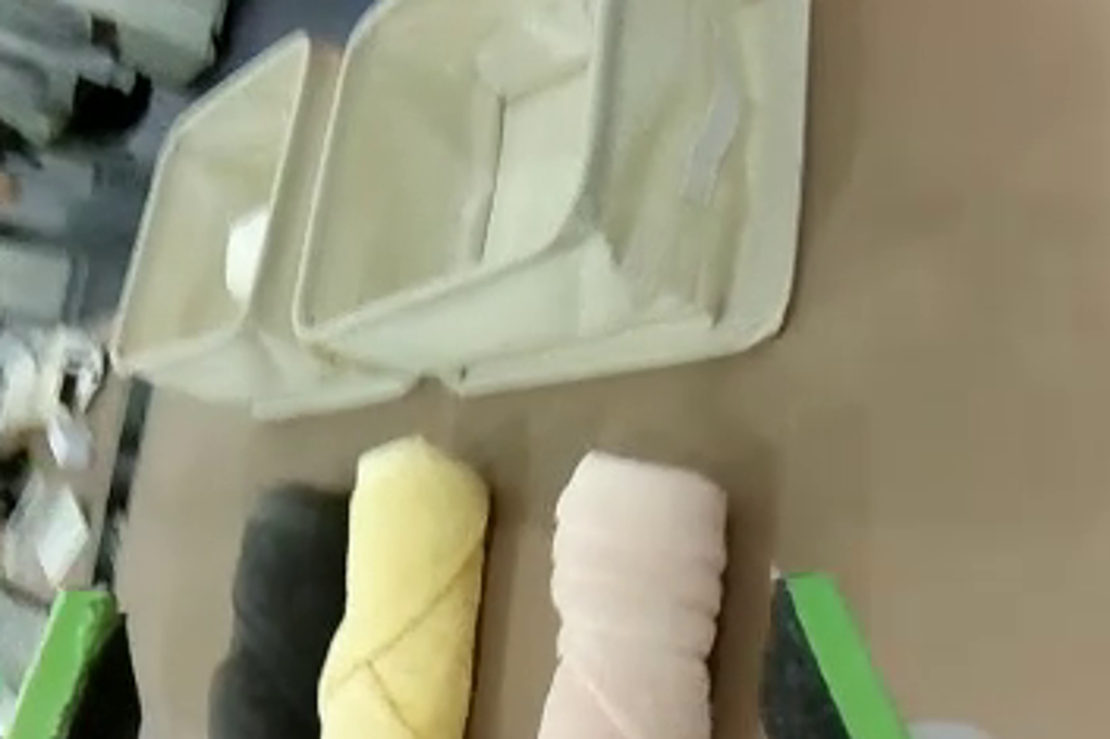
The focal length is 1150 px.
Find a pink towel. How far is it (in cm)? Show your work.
Location: (614, 705)
Edge pixels: (545, 701), (707, 725)
Size in pixels = √((707 - 545)² + (725 - 701)²) = 164 px
True size ≈ 6.9 cm
Distance = focal length · true size / size in pixels = 1150 · 6.9 / 164 = 48.4 cm
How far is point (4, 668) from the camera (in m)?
2.152
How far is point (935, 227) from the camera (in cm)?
44.9
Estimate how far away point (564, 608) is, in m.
0.481
